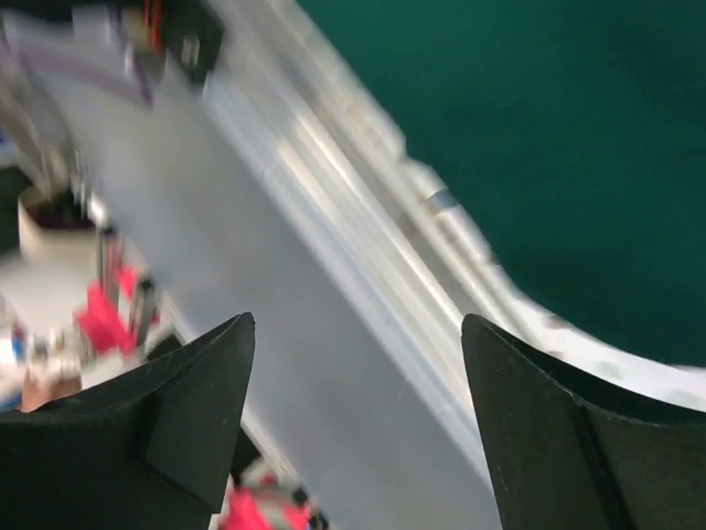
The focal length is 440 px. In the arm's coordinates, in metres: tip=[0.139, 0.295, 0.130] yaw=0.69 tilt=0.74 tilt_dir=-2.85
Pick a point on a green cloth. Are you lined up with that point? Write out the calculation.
Green cloth: pixel (555, 110)
Spot straight below the gripper: (510, 204)
Offset right in the picture ≈ 0.012 m
Offset up in the picture ≈ 0.050 m
Picture right, in the arm's axes = (cos(yaw), sin(yaw)) = (cos(0.69), sin(0.69)) = (0.771, 0.637)
Picture up, in the arm's axes = (-sin(yaw), cos(yaw)) = (-0.637, 0.771)
Move = offset right × picture right + offset up × picture up = 0.012 × (0.771, 0.637) + 0.050 × (-0.637, 0.771) = (-0.023, 0.046) m
Goal = tip + move = (0.139, 0.295) + (-0.023, 0.046) = (0.116, 0.341) m
Length of the move = √((-0.023)² + 0.046²) = 0.051 m
Lined up (within 0.02 m)? 0.051 ≥ 0.02, so no
